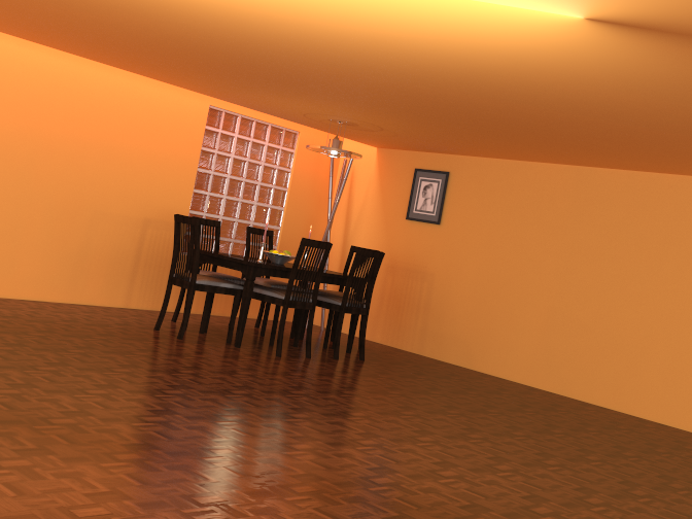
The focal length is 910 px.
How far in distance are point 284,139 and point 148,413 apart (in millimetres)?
4666

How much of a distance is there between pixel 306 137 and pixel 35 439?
217 inches

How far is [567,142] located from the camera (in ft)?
19.5

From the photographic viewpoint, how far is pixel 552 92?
4390 millimetres

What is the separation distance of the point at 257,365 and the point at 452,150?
2871mm

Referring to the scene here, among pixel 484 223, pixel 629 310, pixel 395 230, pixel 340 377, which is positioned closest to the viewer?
pixel 340 377

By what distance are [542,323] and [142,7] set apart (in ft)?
13.8

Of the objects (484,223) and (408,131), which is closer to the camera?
(408,131)

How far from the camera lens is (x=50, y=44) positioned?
564 cm

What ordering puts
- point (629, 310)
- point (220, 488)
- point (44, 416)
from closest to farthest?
1. point (220, 488)
2. point (44, 416)
3. point (629, 310)

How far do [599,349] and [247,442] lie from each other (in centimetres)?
390

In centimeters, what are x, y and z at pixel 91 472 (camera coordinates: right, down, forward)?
(-78, 65, 279)

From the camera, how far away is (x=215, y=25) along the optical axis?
4.18 meters

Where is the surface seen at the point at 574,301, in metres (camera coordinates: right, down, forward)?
(1.69, 0.31, 6.94)

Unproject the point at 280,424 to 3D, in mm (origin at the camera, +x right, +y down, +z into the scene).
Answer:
(-285, 715, 3997)

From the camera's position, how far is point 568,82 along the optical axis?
4.12m

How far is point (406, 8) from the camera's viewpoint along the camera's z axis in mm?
3321

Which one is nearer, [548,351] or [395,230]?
[548,351]

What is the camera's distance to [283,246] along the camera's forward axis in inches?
324

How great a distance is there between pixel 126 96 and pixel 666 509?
4.68 meters

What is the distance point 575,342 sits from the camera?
6908 mm

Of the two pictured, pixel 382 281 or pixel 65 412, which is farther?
pixel 382 281

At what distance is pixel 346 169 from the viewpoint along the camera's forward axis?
8.12 metres
